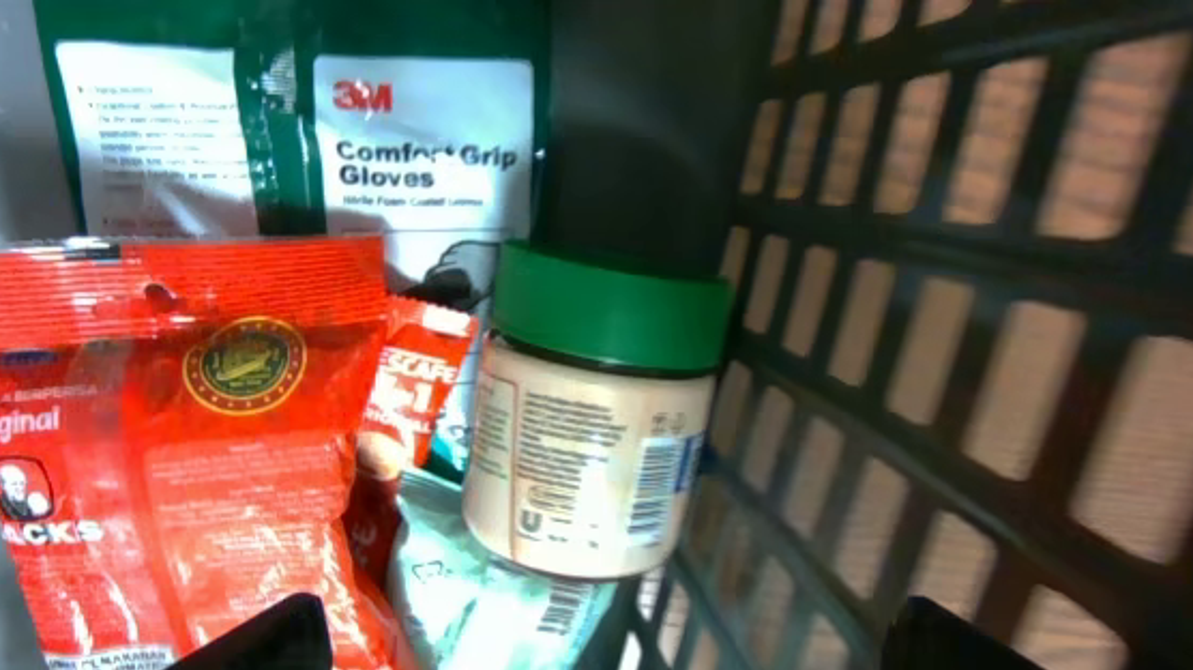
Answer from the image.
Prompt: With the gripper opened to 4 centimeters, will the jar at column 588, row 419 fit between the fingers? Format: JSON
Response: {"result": false}

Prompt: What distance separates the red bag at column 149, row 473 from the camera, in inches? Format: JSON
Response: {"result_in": 6.9}

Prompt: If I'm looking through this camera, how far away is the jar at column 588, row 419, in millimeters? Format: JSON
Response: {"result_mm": 178}

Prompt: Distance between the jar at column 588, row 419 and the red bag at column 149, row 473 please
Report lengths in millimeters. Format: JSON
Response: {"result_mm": 112}

